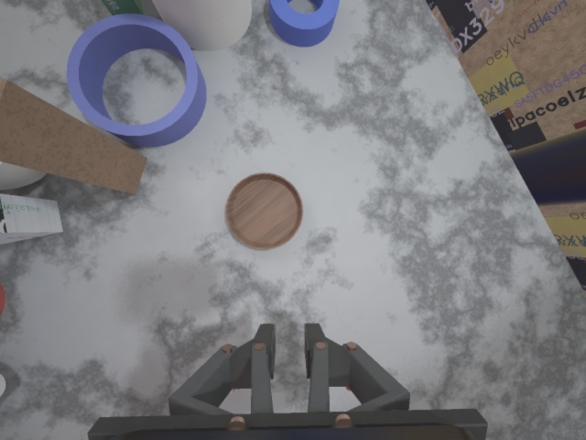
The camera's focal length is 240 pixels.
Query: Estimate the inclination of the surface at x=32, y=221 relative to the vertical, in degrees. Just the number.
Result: 0
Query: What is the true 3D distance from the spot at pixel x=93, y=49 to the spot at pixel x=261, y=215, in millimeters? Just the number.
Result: 176
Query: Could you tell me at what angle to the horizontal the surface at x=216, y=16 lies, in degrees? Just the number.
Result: 89
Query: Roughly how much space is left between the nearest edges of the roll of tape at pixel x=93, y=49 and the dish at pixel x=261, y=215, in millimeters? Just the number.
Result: 61
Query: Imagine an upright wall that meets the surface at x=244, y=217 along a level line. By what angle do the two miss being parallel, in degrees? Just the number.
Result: 90
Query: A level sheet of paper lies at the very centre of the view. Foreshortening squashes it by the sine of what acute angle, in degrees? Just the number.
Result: 85
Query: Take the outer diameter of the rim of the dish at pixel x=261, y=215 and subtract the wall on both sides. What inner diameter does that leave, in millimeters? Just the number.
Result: 60
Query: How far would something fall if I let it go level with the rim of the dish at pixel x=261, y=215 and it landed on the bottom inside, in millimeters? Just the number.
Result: 8
